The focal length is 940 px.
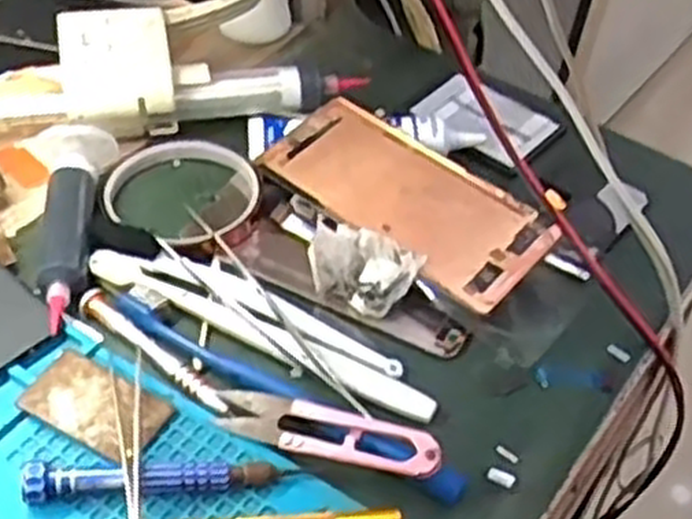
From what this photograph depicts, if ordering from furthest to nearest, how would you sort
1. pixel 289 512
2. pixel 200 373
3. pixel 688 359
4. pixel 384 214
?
pixel 688 359, pixel 384 214, pixel 200 373, pixel 289 512

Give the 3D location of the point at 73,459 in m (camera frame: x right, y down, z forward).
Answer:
(-0.118, 0.087, 0.405)

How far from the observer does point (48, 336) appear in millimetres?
439

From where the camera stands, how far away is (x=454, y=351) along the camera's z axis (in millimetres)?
461

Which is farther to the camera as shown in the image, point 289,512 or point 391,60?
point 391,60

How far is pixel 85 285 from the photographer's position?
18.34 inches

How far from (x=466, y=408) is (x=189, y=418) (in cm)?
12.8

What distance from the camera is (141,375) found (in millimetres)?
432

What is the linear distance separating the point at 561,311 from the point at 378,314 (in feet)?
0.30

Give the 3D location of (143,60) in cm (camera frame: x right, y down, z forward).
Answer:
(-11.3, -11.1, 53.0)

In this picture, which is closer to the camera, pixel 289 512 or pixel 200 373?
pixel 289 512

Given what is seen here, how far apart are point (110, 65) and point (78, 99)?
26 mm

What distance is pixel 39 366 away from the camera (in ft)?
1.42

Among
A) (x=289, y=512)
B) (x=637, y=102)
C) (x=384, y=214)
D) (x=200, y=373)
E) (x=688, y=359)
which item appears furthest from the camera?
(x=637, y=102)

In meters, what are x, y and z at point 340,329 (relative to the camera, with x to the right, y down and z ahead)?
(-0.003, 0.035, 0.471)

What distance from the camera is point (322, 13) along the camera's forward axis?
0.65 m

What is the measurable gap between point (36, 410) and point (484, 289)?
0.22m

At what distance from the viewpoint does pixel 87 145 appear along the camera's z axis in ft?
1.73

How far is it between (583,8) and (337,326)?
0.90 meters

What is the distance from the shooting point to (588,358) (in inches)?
18.11

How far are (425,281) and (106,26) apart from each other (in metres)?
0.23

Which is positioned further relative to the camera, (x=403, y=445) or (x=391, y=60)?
(x=391, y=60)

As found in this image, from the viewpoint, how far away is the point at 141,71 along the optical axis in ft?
1.73
